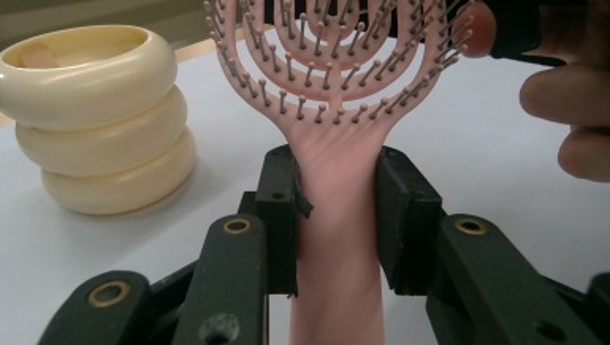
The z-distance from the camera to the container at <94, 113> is 6.9 inches.
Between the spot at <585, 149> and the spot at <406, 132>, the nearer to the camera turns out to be the spot at <585, 149>.
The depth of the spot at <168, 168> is 8.8 inches.
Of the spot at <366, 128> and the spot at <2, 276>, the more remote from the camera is the spot at <2, 276>.
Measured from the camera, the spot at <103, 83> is 6.7 inches away.
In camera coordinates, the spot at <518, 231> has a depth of 8.2 inches.
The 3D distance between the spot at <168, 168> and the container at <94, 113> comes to 2.4 inches.
